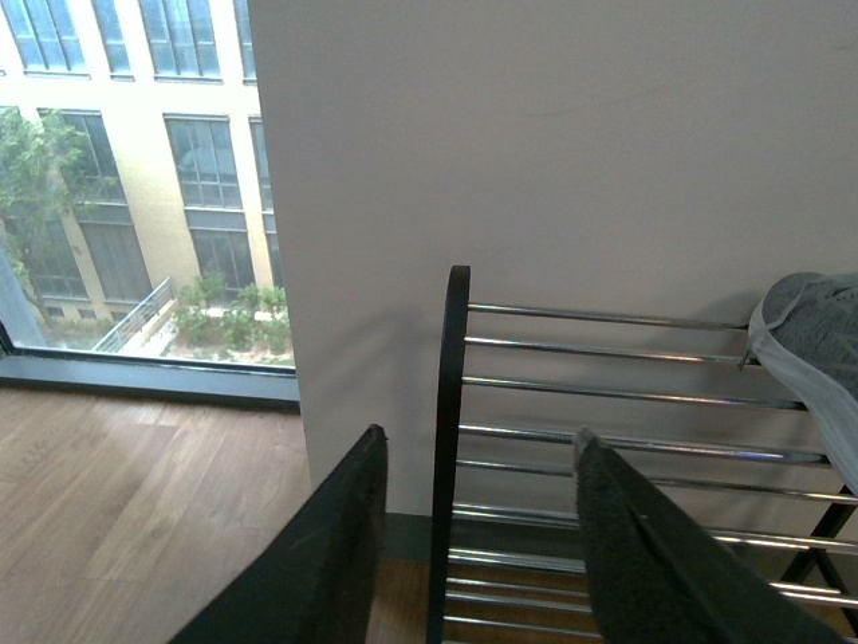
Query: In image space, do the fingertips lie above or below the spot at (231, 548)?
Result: above
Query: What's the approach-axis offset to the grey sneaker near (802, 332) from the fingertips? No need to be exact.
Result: 28 centimeters
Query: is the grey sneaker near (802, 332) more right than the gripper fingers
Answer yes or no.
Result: yes
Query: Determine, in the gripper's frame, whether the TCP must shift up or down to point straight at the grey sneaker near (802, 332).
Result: down
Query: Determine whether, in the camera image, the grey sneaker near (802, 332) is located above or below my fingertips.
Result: above
